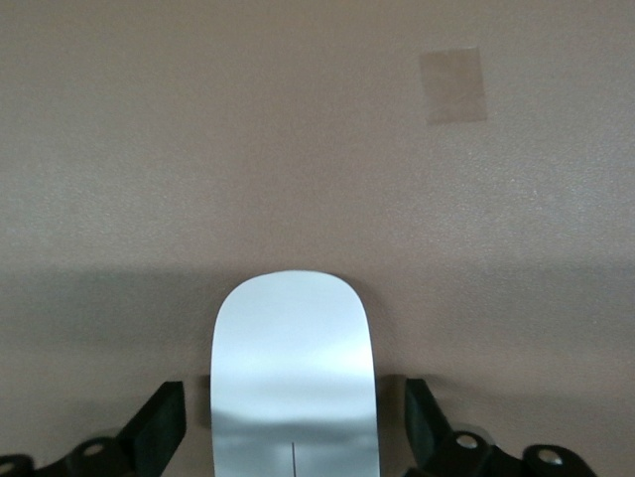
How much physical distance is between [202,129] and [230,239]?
0.05 meters

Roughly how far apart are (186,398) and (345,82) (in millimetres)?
141

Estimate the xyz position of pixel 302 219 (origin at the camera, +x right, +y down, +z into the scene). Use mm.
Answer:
(-7, -9, 152)

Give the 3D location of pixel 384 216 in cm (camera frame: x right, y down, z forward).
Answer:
(2.5, -1.0, 15.1)

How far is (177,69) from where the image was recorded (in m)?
0.15

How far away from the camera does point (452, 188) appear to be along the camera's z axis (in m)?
0.15

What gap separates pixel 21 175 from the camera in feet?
0.52

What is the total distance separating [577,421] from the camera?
0.478 ft

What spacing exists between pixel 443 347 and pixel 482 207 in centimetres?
5.6

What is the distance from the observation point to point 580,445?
0.477ft

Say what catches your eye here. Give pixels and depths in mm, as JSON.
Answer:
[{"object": "mouse", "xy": [295, 373], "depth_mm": 136}]

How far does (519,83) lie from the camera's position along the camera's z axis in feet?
0.49

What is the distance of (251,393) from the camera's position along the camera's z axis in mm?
136

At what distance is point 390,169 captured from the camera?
15.1cm
